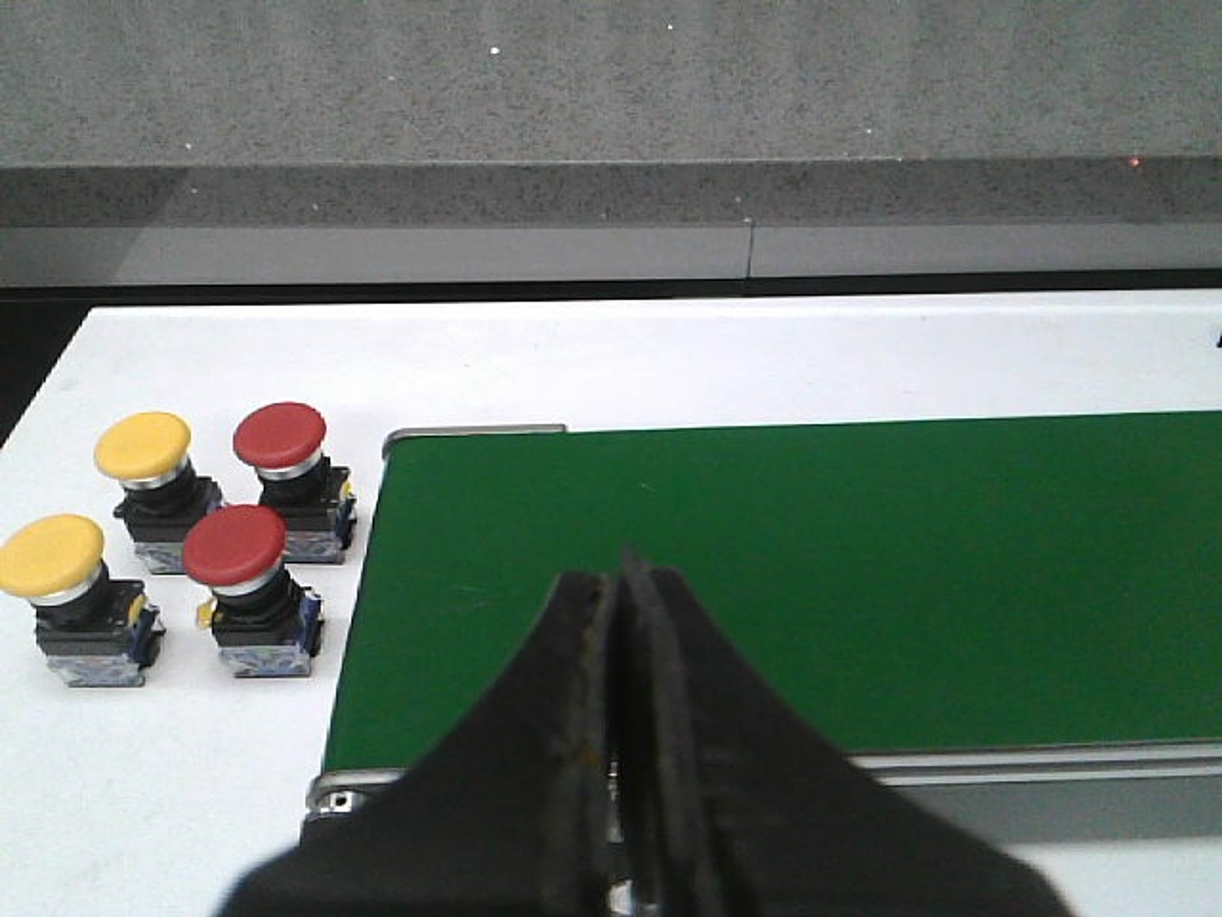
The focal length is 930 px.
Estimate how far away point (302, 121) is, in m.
0.56
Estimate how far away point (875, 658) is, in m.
0.32
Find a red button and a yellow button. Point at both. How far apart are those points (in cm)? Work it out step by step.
Red button: pixel (235, 543), depth ≈ 35.6 cm
Yellow button: pixel (52, 554), depth ≈ 35.3 cm
Difference in the image plane ≈ 6.7 cm
Depth difference = 35.6 - 35.3 = 0.3 cm
Distance = sqrt(difference in the image plane^2 + depth difference^2) = sqrt(6.7^2 + 0.3^2) = 6.7 cm
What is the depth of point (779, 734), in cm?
7.5
